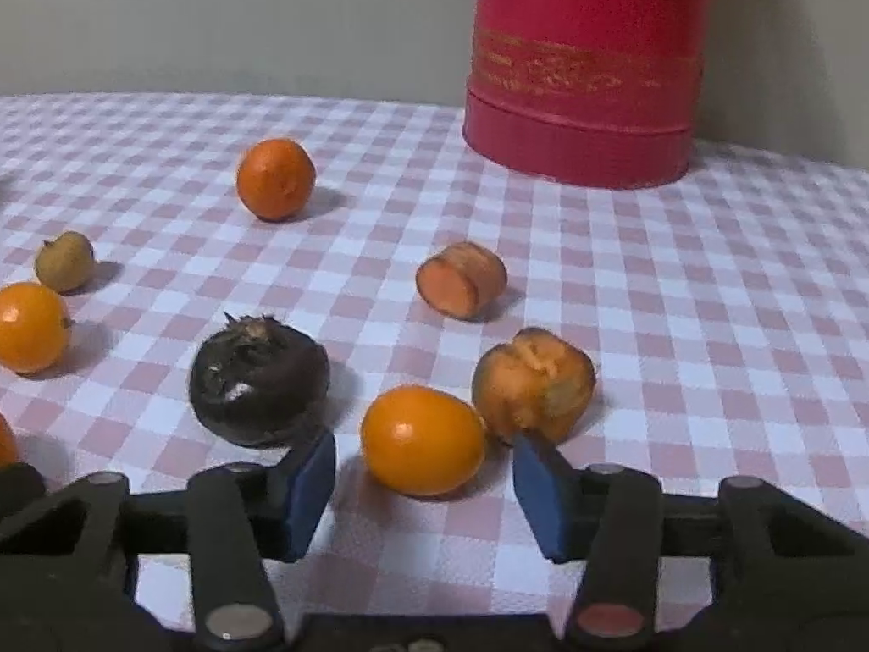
For a two-finger grasp, how wide is the small orange (cm)? Leave out the unit. 3
How far does the small orange lie from the point of view of this shot (cm)? Leave out the unit. 16
How far from the camera would you say the dark fruit is (cm)? Leave out the unit. 17
how far apart the small orange near (423, 438) and the dark fruit near (258, 387)
In cm, please. Leave out the unit. 5
